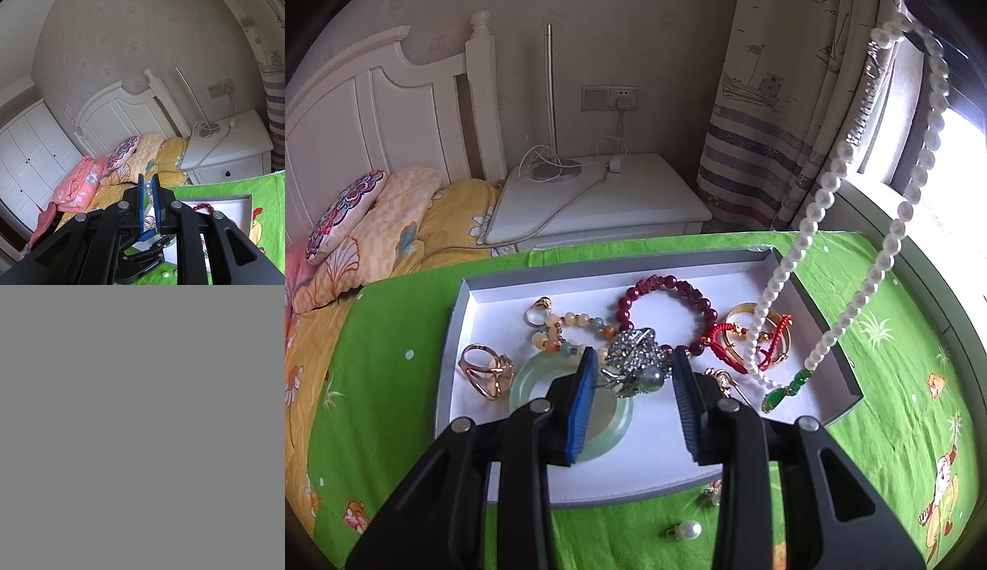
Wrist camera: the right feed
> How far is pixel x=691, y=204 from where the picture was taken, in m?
0.629
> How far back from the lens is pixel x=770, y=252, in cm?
23.9
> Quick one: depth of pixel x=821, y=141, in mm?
366
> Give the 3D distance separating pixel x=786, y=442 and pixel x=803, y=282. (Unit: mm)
241
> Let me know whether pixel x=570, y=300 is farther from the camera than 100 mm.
yes
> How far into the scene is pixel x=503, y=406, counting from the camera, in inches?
6.1
